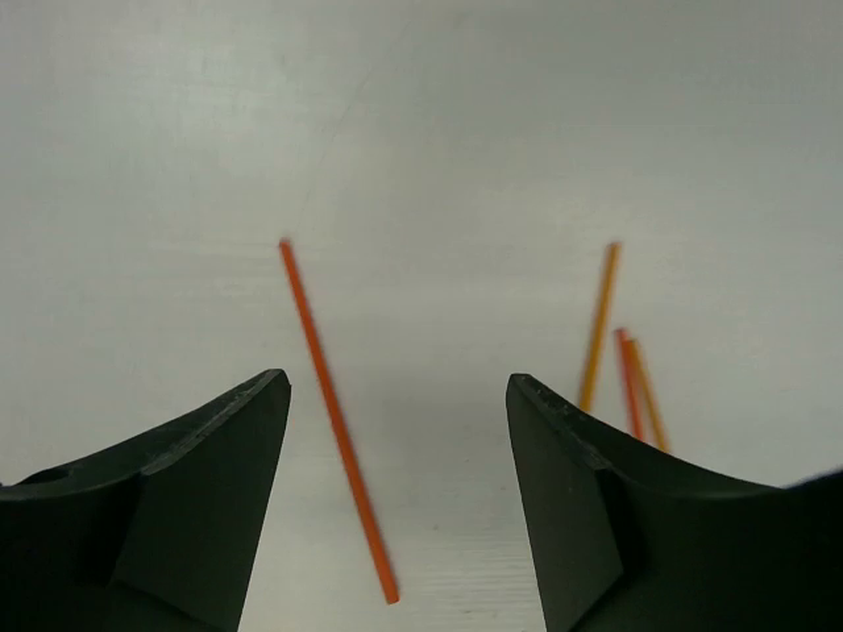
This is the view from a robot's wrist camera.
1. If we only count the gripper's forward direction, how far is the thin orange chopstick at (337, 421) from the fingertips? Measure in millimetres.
39 mm forward.
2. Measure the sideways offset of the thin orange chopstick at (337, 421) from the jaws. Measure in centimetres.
From here, 3.3 cm to the left.
